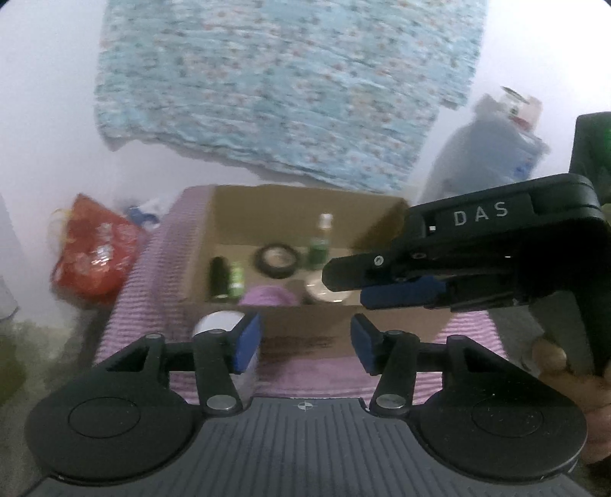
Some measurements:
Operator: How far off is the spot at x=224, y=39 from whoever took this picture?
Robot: 69.3 centimetres
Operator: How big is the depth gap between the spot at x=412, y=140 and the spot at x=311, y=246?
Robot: 55.6 centimetres
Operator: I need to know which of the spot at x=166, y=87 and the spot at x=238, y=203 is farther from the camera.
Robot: The spot at x=166, y=87
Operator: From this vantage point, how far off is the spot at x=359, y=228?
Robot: 47.2 centimetres
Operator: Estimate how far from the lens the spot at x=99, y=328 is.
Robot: 78.3 centimetres
